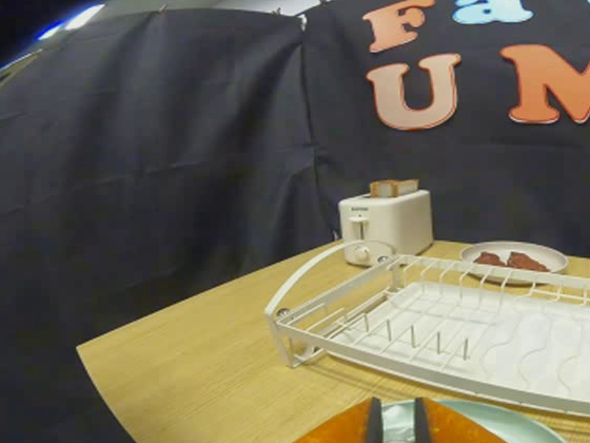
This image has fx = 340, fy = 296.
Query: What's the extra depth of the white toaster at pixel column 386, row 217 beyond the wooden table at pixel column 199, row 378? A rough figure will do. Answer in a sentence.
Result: My estimate is 10in.
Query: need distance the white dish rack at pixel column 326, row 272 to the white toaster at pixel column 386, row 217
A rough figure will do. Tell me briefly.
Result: Best guess: 6in.
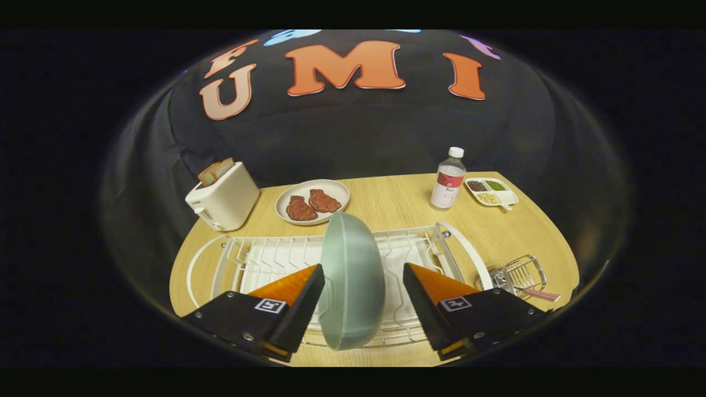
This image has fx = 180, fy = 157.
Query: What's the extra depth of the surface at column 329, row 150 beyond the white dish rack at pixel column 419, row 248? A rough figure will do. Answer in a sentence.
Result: My estimate is 9in.
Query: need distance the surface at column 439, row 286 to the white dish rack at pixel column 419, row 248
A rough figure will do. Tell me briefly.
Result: Best guess: 9in.
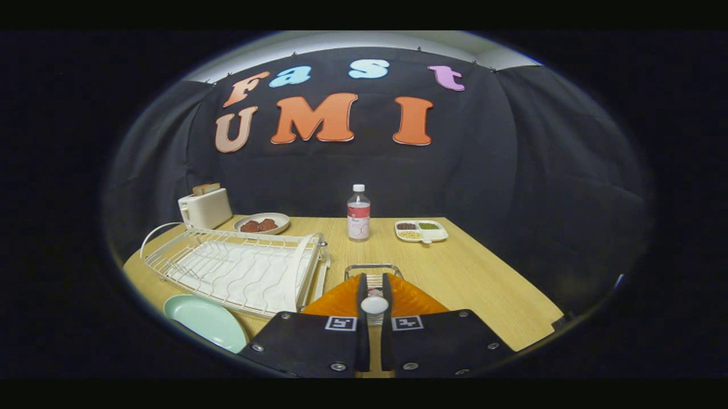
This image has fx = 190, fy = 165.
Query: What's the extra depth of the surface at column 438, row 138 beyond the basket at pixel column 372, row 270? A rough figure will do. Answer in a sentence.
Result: My estimate is 11in.
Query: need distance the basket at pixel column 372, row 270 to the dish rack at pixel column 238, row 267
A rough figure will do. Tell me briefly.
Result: Best guess: 12in.
